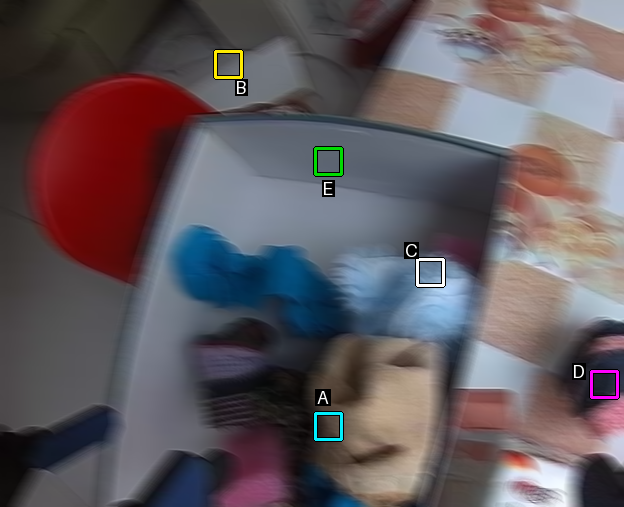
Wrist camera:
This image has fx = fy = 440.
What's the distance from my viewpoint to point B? 122.7 cm.
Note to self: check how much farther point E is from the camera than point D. 10.6 cm.
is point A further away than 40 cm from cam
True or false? False.
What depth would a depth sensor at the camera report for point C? 20.6 cm.
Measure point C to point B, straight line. 121.3 cm.
